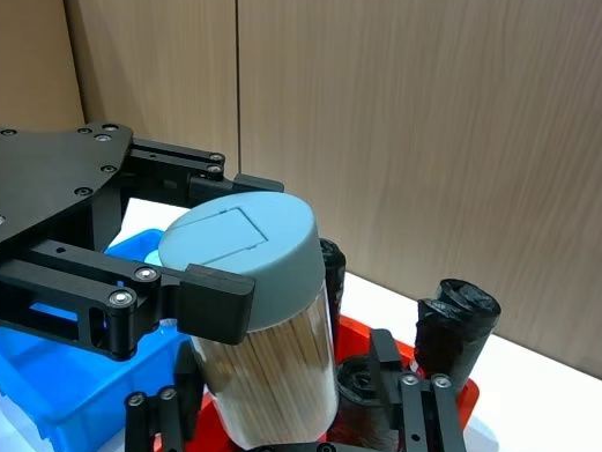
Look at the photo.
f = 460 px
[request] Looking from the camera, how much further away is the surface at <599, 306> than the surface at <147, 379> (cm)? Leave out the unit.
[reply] 6.6
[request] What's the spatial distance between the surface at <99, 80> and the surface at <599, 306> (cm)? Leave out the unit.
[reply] 83.1
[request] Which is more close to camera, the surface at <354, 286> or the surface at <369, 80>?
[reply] surface at <369, 80>
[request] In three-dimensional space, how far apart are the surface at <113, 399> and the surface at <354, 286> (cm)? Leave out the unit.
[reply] 34.3
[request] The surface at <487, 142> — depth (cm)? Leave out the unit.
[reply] 47.5
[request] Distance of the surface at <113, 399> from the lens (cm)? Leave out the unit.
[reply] 38.2
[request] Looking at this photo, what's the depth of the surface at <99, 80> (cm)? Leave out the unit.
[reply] 81.2
